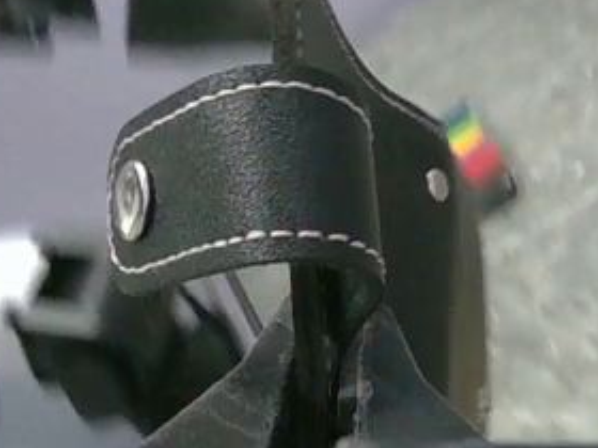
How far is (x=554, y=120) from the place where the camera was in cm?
56.6

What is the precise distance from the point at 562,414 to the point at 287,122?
0.356 meters

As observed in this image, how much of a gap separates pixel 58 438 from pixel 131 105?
0.879ft

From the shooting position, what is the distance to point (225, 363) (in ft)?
1.831

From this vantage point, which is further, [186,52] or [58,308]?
[58,308]

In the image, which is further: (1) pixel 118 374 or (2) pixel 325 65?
(1) pixel 118 374

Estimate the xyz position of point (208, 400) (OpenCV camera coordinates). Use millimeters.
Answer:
(-10, 19, 101)

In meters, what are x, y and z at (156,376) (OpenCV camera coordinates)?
(-0.074, 0.081, 0.500)

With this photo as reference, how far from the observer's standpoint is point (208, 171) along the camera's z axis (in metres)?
0.110

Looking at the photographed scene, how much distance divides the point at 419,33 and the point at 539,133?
8.13 inches

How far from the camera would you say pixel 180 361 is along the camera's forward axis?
519mm

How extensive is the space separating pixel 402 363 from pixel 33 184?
0.704 meters

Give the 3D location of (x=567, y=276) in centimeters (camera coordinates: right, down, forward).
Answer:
(14.2, 2.8, 48.0)

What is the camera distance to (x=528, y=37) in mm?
642

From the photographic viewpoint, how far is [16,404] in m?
0.756

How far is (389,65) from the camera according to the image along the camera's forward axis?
0.740 meters

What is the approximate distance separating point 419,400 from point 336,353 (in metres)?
0.021

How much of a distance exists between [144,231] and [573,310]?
15.17 inches

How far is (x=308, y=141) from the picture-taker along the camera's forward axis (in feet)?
0.366

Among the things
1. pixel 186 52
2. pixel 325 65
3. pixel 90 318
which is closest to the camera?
pixel 325 65

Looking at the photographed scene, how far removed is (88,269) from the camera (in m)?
0.496

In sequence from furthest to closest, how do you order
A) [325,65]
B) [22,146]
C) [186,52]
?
[22,146] > [186,52] > [325,65]

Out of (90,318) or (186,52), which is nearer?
(186,52)
